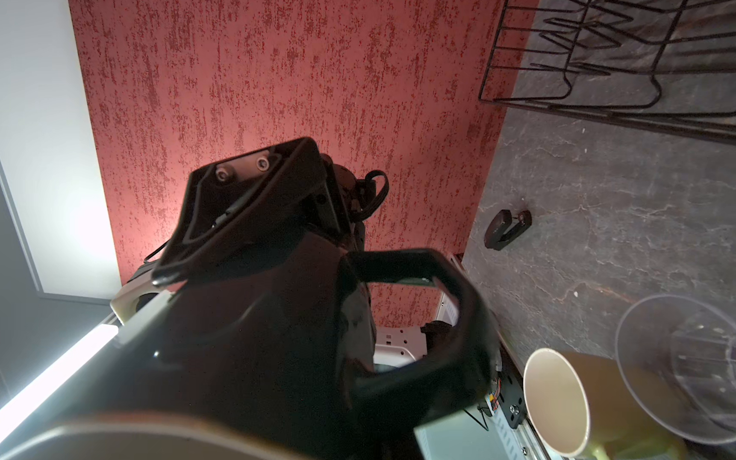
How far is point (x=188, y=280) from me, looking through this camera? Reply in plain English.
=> Point (x=188, y=280) appears at a camera distance of 0.087 m.
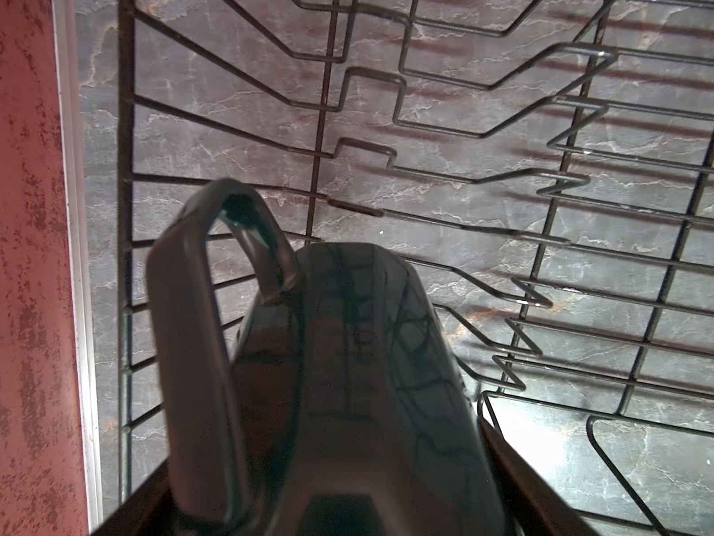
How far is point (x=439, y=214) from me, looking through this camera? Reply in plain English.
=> Point (x=439, y=214) appears at a camera distance of 0.214 m.
